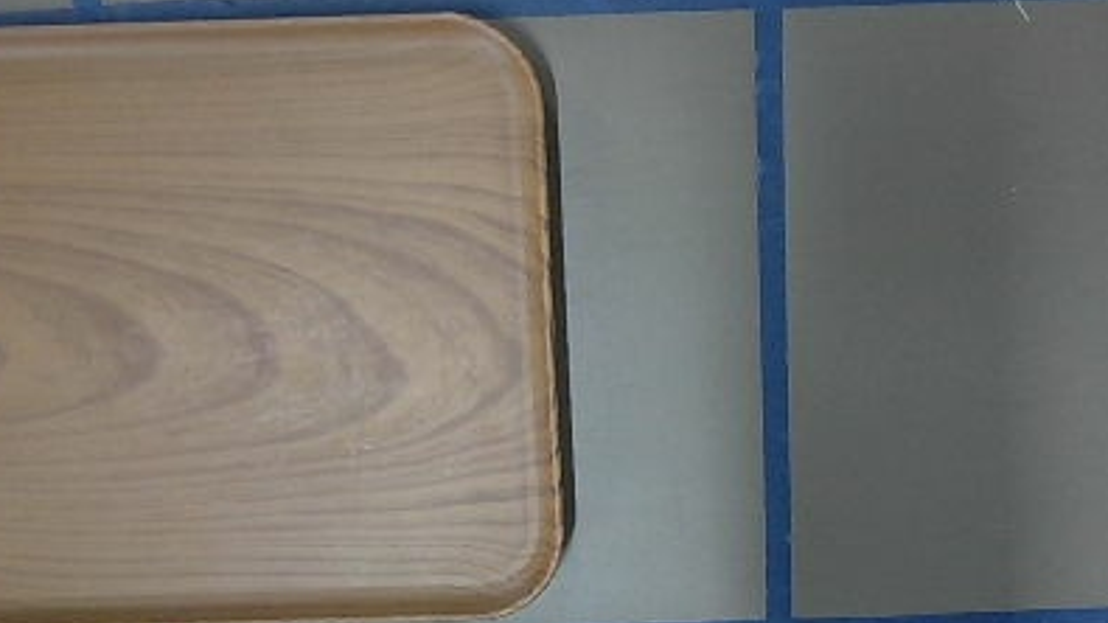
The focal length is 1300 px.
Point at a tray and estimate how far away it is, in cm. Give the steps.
Location: (169, 321)
Endpoints: (161, 26), (175, 618)
Apparent size = sqrt((175 - 161)^2 + (618 - 26)^2) = 592 px
True size ≈ 22.1 cm
Distance from the camera = focal length * true size / apparent size = 1300 * 22.1 / 592 = 48.5 cm
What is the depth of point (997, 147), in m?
0.471
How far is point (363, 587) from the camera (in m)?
0.496
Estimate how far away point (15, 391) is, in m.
0.483
